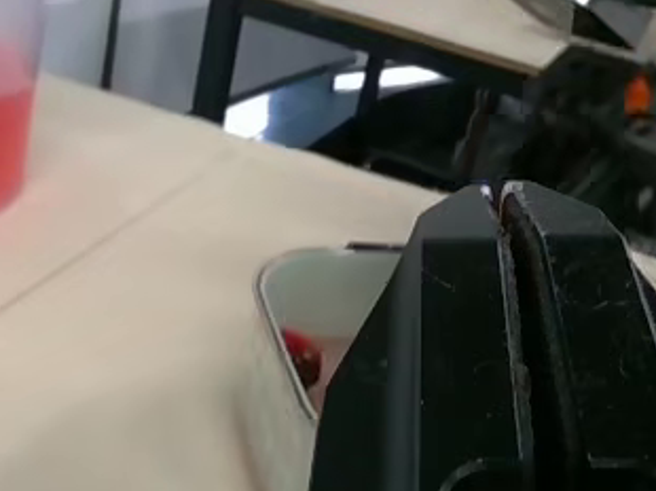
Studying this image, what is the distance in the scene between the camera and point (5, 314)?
46.0 cm

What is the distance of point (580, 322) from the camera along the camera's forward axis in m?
0.065

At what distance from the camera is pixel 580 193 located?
0.263 m

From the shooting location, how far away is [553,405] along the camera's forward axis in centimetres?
6.1

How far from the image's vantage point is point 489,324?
6.7 cm

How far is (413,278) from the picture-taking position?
0.072 m

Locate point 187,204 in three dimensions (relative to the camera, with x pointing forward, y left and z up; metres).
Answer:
(0.615, 0.100, 0.030)

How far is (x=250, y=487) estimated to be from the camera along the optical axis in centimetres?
36.6

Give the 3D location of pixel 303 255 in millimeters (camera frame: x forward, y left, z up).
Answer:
(374, 10, -4)

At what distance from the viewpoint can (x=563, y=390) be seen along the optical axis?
0.061m

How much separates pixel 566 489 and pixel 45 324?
1.405ft

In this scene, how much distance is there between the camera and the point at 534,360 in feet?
0.215

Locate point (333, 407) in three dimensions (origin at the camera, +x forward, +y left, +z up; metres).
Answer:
(0.065, -0.001, -0.012)
